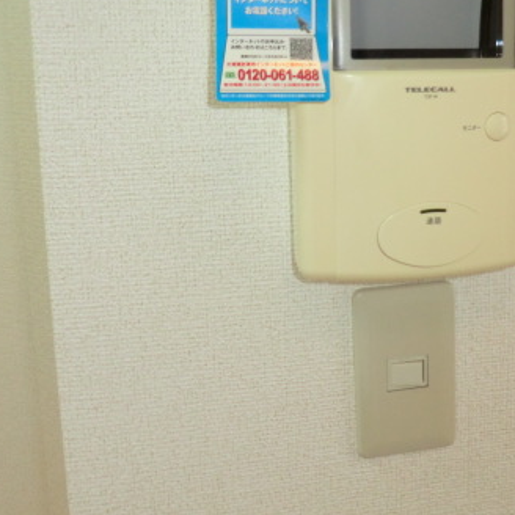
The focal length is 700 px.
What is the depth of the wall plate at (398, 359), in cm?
47.8
